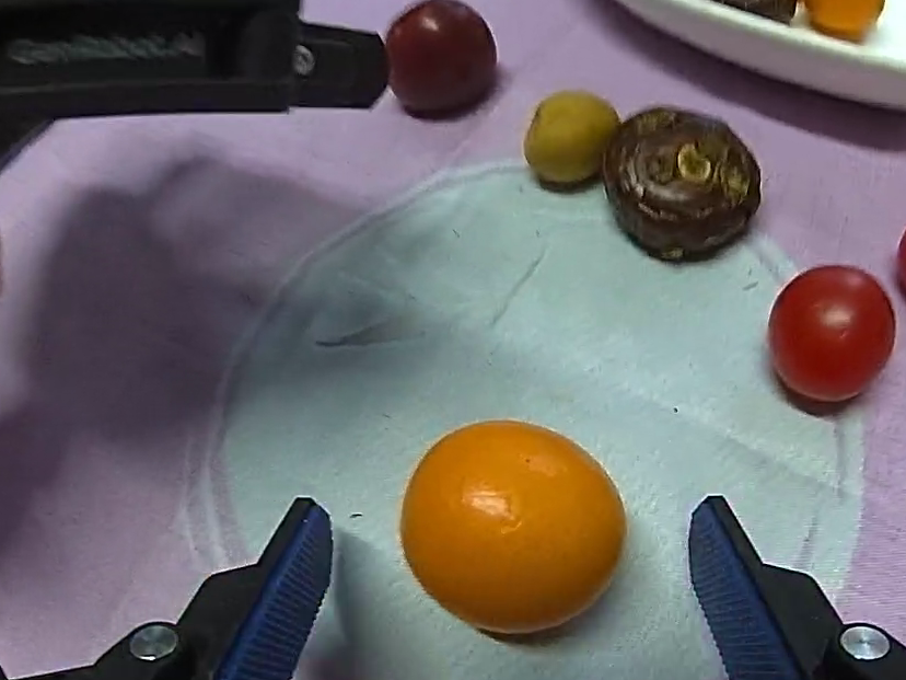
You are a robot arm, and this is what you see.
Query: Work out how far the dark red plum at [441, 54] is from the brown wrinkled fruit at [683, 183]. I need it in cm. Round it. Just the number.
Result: 9
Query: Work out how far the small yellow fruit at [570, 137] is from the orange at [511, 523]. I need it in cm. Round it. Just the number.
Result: 11
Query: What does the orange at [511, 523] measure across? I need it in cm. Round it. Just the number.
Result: 4
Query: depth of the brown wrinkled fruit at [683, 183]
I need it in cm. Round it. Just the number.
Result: 16
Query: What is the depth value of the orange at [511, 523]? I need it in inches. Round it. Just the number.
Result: 4
